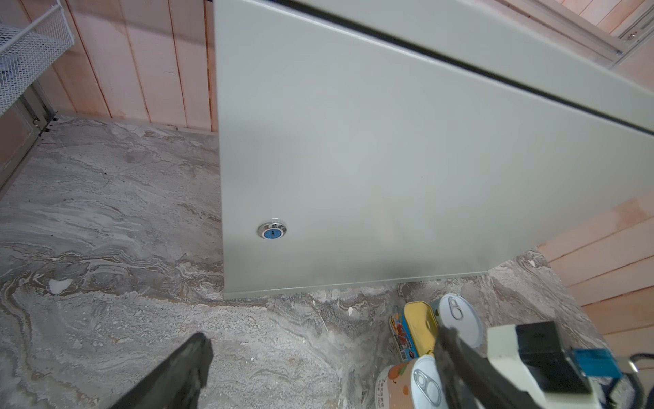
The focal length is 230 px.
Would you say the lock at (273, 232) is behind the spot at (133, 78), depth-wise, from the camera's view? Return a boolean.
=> False
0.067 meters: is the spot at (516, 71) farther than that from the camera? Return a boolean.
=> True
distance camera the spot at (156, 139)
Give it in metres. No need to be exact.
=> 0.45
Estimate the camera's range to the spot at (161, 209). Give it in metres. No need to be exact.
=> 0.37
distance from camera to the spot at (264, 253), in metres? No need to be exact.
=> 0.24
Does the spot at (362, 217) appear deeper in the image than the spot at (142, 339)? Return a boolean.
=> False
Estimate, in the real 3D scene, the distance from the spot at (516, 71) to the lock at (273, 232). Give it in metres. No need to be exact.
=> 0.20
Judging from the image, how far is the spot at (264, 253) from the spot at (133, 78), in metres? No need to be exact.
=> 0.44
